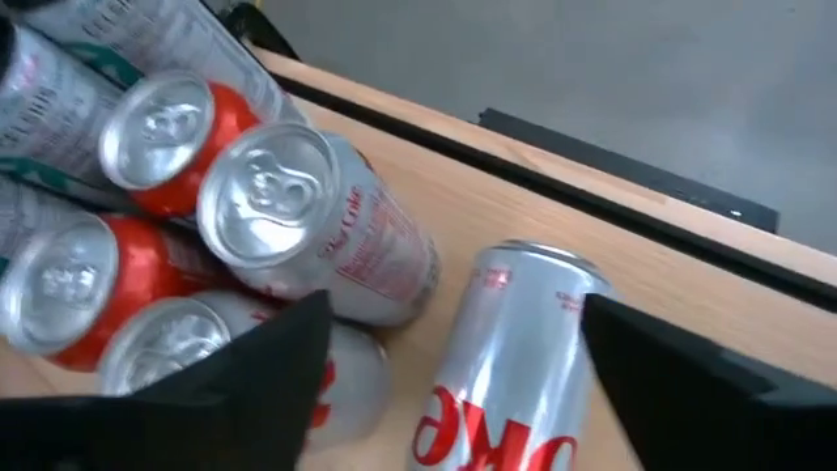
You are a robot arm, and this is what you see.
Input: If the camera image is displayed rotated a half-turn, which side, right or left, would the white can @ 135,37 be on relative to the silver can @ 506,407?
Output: Right.
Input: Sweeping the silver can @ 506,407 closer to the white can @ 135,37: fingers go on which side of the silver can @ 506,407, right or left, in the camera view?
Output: Right.
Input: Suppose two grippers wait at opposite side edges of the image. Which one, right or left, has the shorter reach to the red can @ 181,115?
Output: Left.
